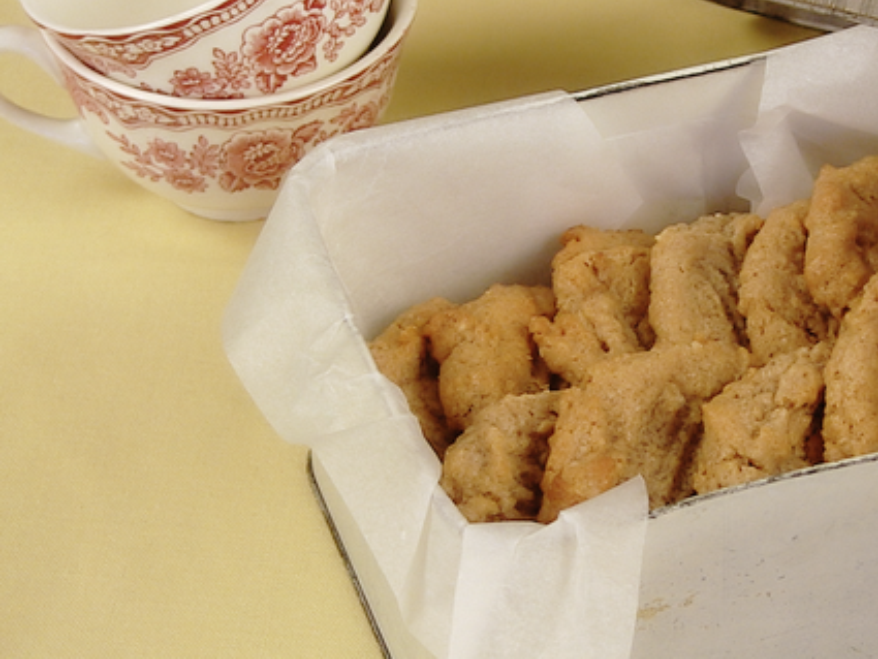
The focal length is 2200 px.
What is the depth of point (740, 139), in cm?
59.7
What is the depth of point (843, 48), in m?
0.595
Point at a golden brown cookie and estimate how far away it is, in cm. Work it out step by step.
Pixel: (635, 422)
Edges: (540, 513), (736, 346)
Size in pixels = sqrt((736 - 540)^2 + (513 - 346)^2) = 257 px
Real size: about 6.0 cm
Depth = focal length * real size / size in pixels = 2200 * 6.0 / 257 = 51.4 cm
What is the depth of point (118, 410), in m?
0.598
